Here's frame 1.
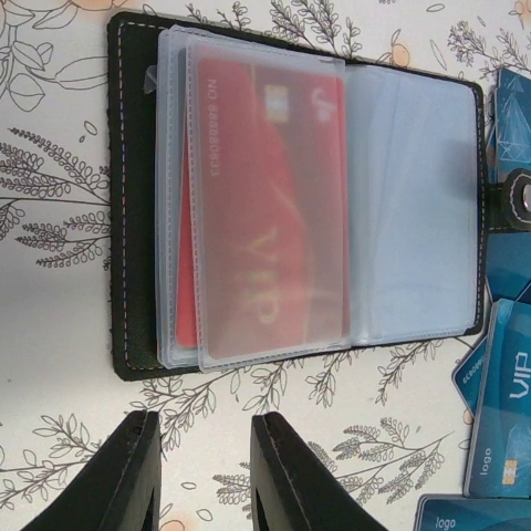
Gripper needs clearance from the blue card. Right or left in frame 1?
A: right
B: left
B
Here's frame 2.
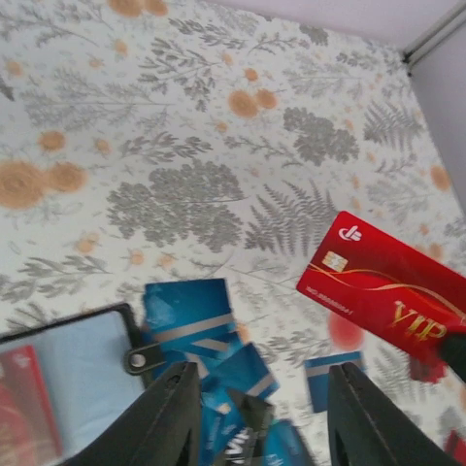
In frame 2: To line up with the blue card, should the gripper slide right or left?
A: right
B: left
A
